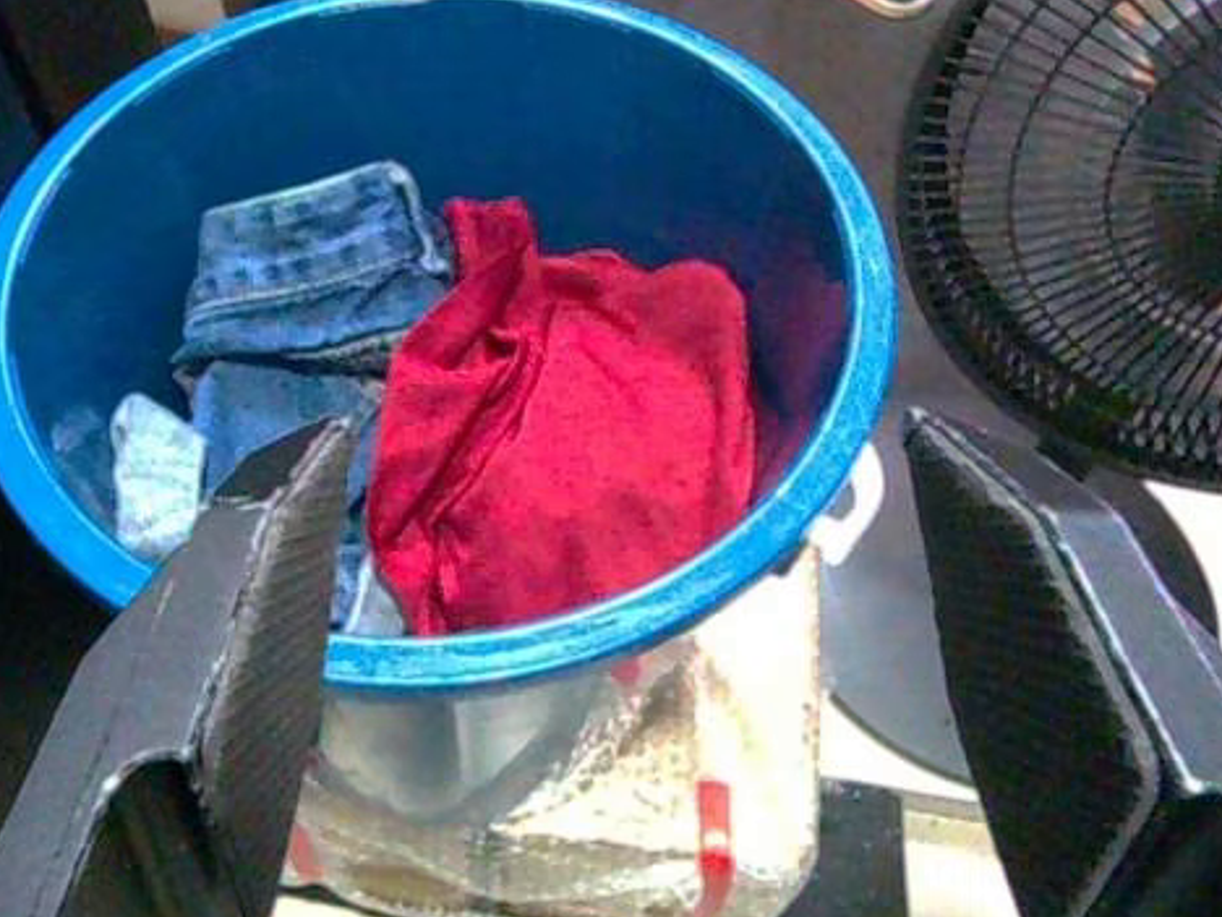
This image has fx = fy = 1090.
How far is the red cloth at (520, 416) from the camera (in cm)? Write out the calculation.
True size ≈ 15.6 cm
Edges: (382, 416), (753, 416)
Apparent size = 753 − 382 = 371 px
Distance = focal length × true size ÷ apparent size = 1090 × 15.6 ÷ 371 = 45.8 cm
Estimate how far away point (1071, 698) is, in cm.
7.7
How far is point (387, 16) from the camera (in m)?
0.47
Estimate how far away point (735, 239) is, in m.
0.46
